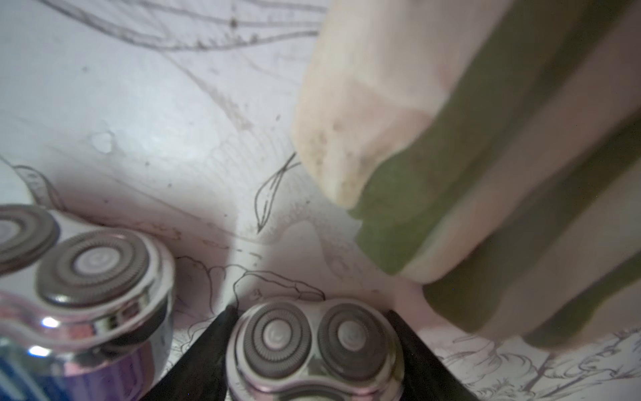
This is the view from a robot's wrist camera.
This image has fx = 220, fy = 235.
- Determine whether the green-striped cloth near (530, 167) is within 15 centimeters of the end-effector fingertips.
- Yes.
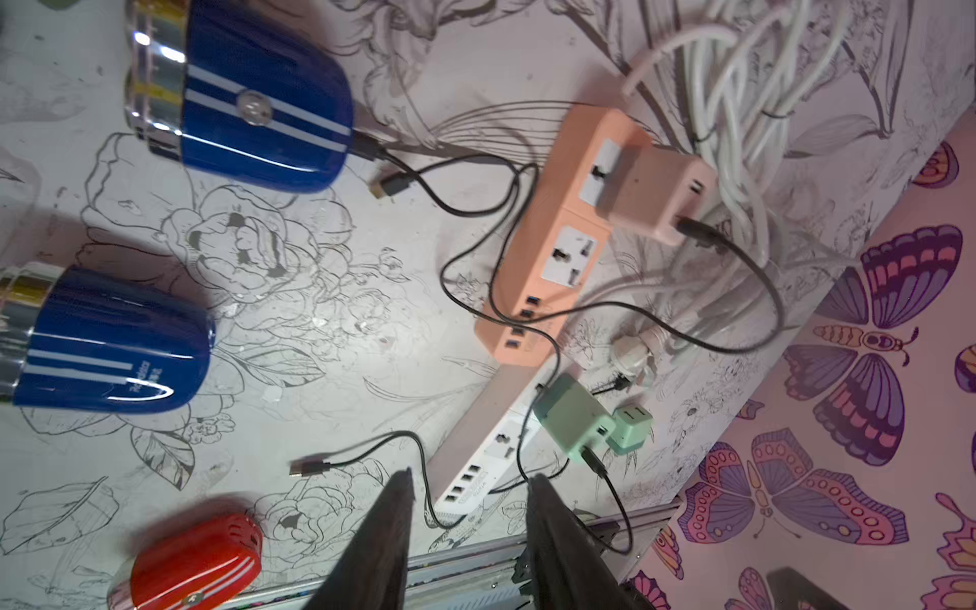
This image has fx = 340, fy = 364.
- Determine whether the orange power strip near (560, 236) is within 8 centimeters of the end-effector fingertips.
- No.
